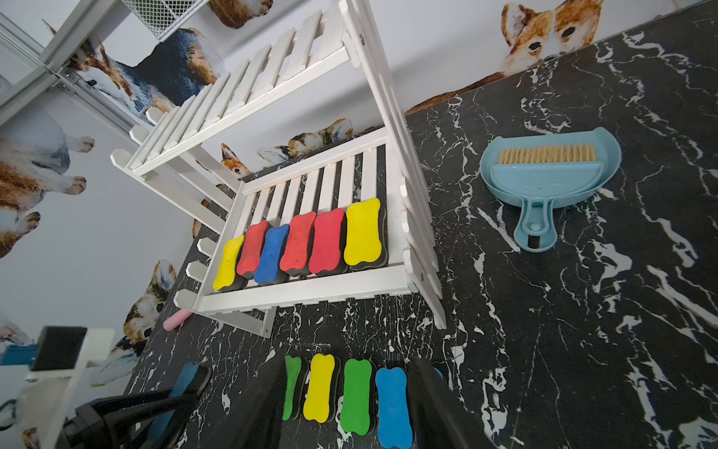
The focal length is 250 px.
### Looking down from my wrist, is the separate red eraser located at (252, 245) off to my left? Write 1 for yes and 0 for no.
1

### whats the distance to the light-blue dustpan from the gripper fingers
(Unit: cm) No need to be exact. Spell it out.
Thirty-four centimetres

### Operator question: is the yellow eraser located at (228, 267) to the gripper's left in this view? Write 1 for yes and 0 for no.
1

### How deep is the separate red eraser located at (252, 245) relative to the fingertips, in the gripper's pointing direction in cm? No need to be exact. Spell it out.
Twenty-one centimetres

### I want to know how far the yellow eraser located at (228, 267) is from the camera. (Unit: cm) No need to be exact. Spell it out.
Thirty-two centimetres

